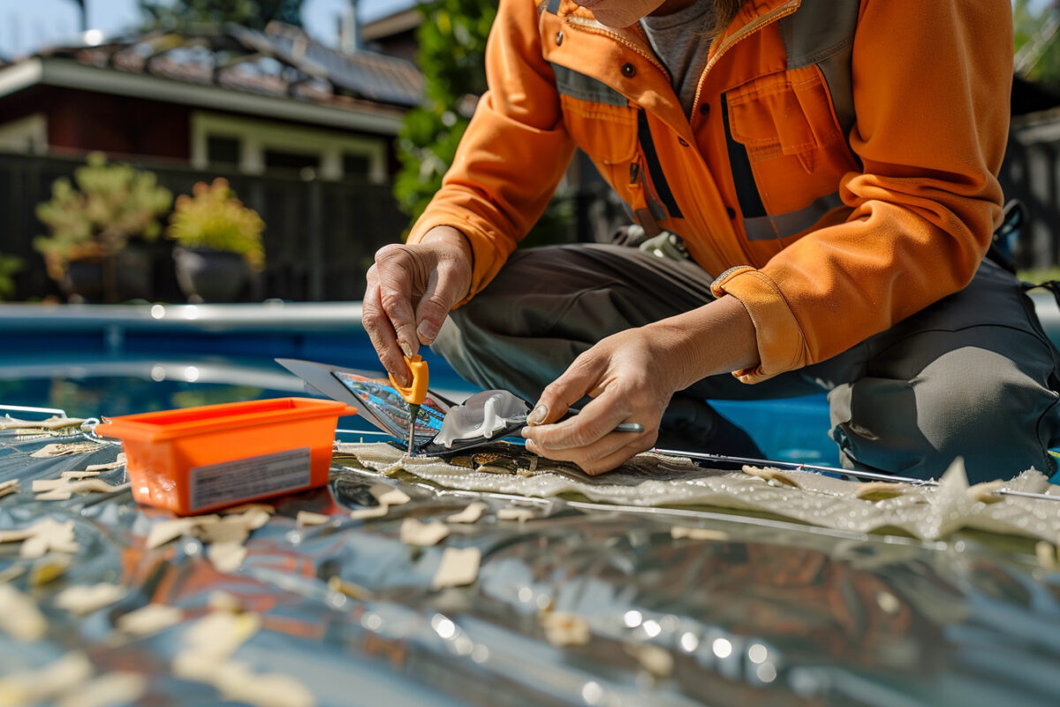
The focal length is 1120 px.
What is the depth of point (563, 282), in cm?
139.8
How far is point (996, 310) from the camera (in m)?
1.180
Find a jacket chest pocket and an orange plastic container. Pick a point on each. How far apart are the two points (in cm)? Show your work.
Jacket chest pocket: at (786, 139), depth ≈ 118.7 cm
Orange plastic container: at (227, 451), depth ≈ 86.8 cm
Difference in the image plane ≈ 59.2 cm
Depth difference = 118.7 - 86.8 = 31.9 cm
Straight-line distance = √(difference in the image plane² + depth difference²) = √(59.2² + 31.9²) = 67.2 cm
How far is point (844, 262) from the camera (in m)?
1.054
